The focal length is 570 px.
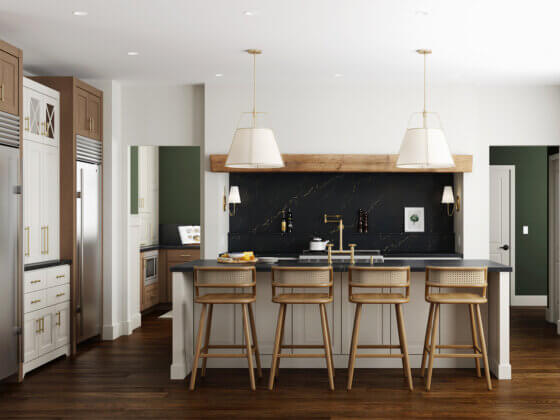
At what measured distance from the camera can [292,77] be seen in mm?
6152

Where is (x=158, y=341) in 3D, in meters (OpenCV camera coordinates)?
(-1.29, 1.39, 6.09)

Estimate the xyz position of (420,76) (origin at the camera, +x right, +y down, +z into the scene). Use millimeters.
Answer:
(1486, -1412, 6068)

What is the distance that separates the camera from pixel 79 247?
5769 millimetres

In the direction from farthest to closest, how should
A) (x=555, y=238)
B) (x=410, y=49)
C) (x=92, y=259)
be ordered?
(x=555, y=238) → (x=92, y=259) → (x=410, y=49)

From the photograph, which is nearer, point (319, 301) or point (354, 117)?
point (319, 301)

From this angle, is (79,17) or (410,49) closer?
(79,17)

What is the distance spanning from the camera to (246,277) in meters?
4.41

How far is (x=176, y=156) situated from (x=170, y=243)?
135cm

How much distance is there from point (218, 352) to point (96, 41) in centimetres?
286

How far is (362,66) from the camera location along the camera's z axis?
18.7 feet

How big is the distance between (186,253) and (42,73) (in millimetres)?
3209

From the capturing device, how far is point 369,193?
6.93 m

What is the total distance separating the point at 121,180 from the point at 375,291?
10.8 ft

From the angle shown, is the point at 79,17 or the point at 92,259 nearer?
the point at 79,17

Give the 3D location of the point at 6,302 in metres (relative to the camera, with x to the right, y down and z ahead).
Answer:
(-2.10, 0.71, 4.40)

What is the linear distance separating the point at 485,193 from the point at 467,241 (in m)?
0.58

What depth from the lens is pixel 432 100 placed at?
254 inches

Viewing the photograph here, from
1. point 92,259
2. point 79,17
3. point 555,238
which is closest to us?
point 79,17

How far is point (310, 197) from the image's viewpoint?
273 inches

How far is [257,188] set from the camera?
695 cm

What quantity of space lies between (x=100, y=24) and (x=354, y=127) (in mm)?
3042

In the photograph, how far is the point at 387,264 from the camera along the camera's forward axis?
15.6ft
